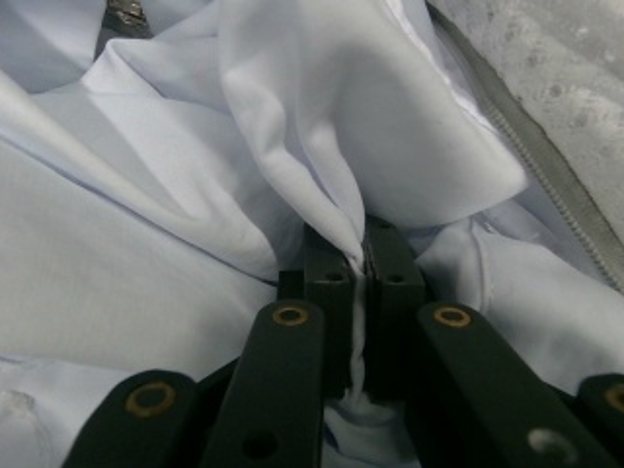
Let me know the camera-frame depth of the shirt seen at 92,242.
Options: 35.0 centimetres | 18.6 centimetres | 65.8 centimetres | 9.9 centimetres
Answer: 9.9 centimetres
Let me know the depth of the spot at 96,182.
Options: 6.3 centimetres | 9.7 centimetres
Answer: 9.7 centimetres
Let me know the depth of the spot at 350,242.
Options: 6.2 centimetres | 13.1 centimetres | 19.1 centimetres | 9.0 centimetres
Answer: 9.0 centimetres
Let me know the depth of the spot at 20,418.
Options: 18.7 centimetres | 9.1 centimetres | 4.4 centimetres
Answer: 9.1 centimetres
